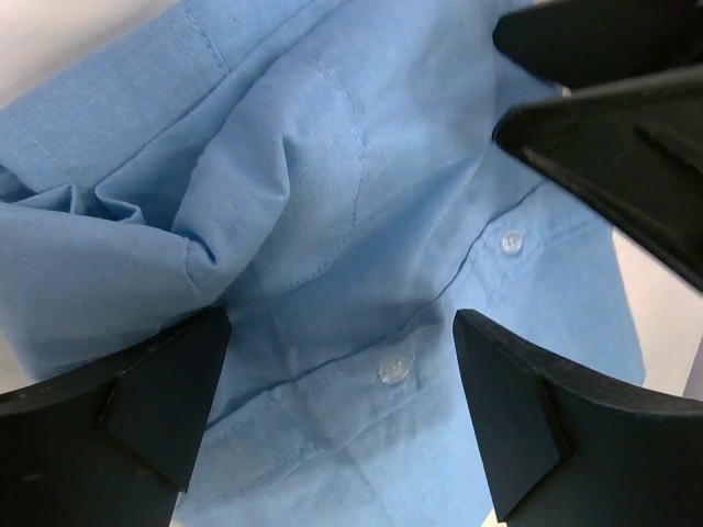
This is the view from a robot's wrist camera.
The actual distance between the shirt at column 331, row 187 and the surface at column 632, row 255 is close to 12.7 in.
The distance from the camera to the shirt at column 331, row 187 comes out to 5.1 in.
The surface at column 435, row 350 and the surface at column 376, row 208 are 2.4 in apart.
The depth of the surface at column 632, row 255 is 13.8 in.
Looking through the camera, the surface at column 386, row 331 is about 6.5 in away.
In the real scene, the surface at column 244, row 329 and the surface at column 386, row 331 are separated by 2.1 in, point to point.
